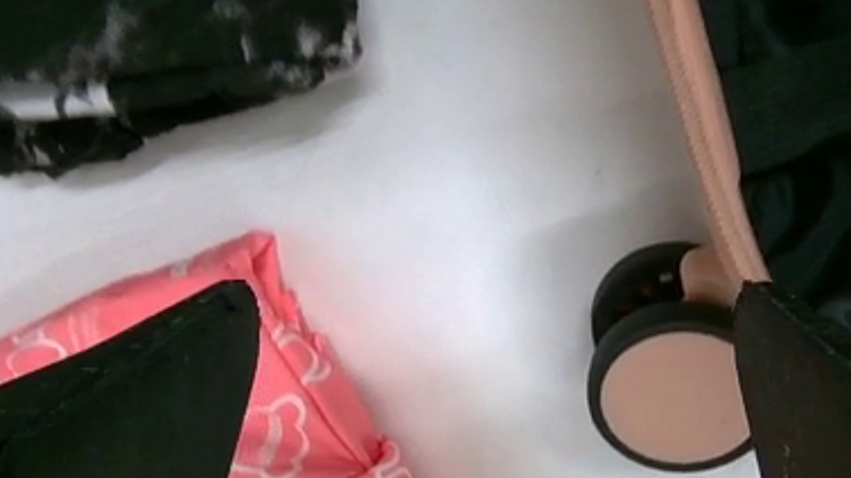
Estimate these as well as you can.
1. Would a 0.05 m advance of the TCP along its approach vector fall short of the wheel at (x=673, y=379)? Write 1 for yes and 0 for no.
0
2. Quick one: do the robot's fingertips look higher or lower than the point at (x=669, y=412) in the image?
higher
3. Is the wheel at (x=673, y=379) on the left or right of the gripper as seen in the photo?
right
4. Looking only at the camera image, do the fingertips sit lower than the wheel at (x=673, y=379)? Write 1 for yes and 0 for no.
0
